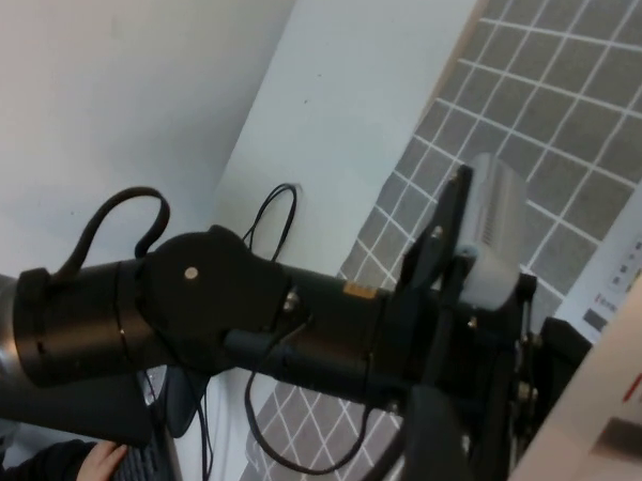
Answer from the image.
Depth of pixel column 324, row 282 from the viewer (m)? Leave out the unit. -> 0.30
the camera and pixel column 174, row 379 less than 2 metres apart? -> yes
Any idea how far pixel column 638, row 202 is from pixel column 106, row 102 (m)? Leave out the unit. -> 1.12
